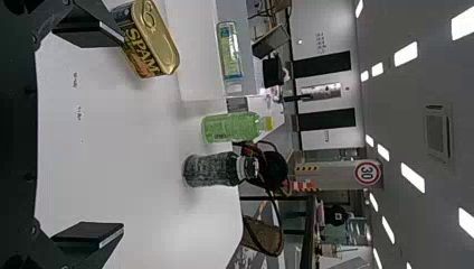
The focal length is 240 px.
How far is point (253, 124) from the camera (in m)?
0.504
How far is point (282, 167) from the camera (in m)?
1.813
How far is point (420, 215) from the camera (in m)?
4.489
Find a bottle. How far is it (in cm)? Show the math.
Pixel: (233, 127)
Edge pixels: (202, 128), (273, 125)
Size in the image = sqrt((273 - 202)**2 + (128 - 125)**2) = 71 px
Real size ~ 15.3 cm
Distance = focal length * real size / size in the image = 240 * 15.3 / 71 = 51.7 cm
